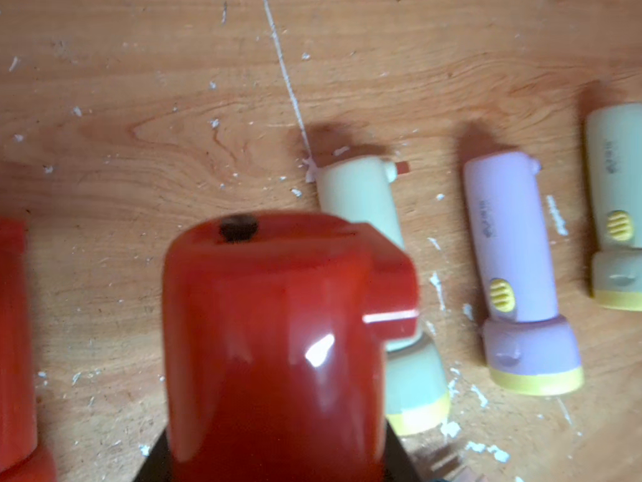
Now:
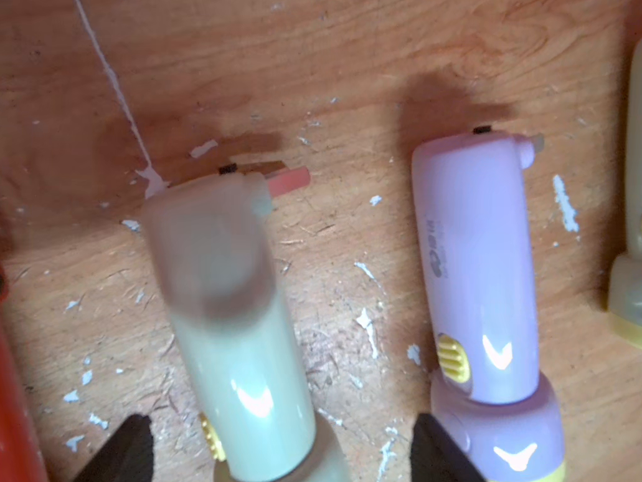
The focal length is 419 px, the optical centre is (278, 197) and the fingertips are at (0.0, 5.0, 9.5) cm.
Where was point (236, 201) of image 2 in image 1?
[380, 168]
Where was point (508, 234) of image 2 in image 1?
[531, 211]
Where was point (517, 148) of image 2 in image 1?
[530, 160]
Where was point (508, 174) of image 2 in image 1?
[526, 175]
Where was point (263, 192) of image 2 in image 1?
[393, 166]
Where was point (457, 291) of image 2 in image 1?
[503, 246]
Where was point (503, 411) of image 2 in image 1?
[538, 325]
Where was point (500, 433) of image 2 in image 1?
[539, 340]
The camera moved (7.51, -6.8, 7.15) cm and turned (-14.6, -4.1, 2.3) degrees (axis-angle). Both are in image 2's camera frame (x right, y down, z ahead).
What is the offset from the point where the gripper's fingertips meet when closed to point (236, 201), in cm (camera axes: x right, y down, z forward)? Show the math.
Match in image 1: (380, 168)
Lens distortion: small
Corrected for the turn = (380, 168) rotated by (14.6, 4.1, -2.3) degrees = (415, 49)
Parallax in x = 415 - 236 = 179 px
Pixels from centre = 415 - 278 = 137 px
Depth = (focal length * move right - pixels from centre * move ahead) / parallax = (419 * 7.51 - 137 * 7.15) / 179 = (3146.69 - 979.55) / 179 = 2167.14 / 179 = 12.1 cm
Right of the camera = (x - centre x) * depth / focal length = (236 - 278) * 12.1 / 419 = -1.2 cm
Down from the camera = (y - centre y) * depth / focal length = (201 - 197) * 12.1 / 419 = 0.1 cm
From the fingertips = (right, down, depth) - fingertips = (-1.2, 0.1, 12.1) - (0.0, 5.0, 9.5) = (-1.2, -4.9, 2.6) cm
Would the fingertips close on that exact spot? no
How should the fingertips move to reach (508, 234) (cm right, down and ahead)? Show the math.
Match in image 1: (531, 211)
Lens distortion: small
Corrected for the turn = (531, 211) rotated by (14.6, 4.1, -2.3) degrees = (580, 89)
Parallax in y = 89 - 234 = -145 px
Pixels from centre = 89 - 197 = -108 px
Depth = (focal length * move down - pixels from centre * move ahead) / parallax = (419 * (-6.8) - (-108) * 7.15) / (-145) = (-2849.2 - (-772.2)) / (-145) = -2077 / (-145) = 14.3 cm
Right of the camera = (x - centre x) * depth / focal length = (508 - 278) * 14.3 / 419 = 7.8 cm
Down from the camera = (y - centre y) * depth / focal length = (234 - 197) * 14.3 / 419 = 1.3 cm
From the fingertips = (right, down, depth) - fingertips = (7.8, 1.3, 14.3) - (0.0, 5.0, 9.5) = (7.8, -3.7, 4.8) cm
Would the fingertips close on that exact spot? no
